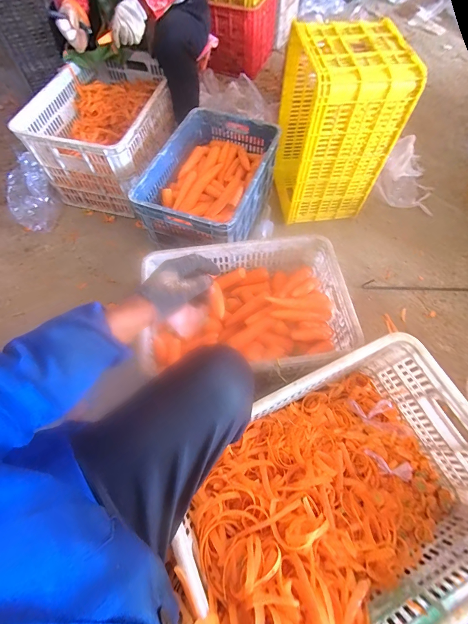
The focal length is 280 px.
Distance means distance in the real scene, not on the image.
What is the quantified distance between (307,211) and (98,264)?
2.804 ft

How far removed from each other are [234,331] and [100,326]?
451 mm

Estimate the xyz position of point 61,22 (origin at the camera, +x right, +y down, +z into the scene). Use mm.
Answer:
(-566, -947, 946)

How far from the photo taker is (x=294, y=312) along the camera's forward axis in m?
0.76

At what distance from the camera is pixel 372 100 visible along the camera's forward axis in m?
0.79

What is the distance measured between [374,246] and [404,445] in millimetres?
751

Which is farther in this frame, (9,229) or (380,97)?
(9,229)

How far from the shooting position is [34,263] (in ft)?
3.67

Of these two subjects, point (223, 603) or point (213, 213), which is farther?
point (213, 213)

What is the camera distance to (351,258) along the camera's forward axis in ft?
3.62

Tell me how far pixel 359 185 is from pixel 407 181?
43.0 cm

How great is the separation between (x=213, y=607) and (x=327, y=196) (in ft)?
3.87

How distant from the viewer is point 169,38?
1134 mm

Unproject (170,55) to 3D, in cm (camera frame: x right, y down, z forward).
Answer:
(-25.8, -104.0, 116.2)

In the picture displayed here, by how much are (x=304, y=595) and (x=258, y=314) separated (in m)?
0.57

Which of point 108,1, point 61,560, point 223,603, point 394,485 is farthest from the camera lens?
point 108,1

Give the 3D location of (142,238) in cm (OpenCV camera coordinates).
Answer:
(-36.4, -29.4, 113.6)

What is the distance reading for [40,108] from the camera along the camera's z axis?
1079mm

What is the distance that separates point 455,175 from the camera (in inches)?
50.14

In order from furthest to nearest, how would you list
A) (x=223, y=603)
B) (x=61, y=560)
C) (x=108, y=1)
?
(x=108, y=1)
(x=223, y=603)
(x=61, y=560)

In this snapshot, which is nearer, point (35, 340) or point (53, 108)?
point (35, 340)

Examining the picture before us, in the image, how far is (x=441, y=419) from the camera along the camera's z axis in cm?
62.8

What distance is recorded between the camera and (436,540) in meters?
0.60
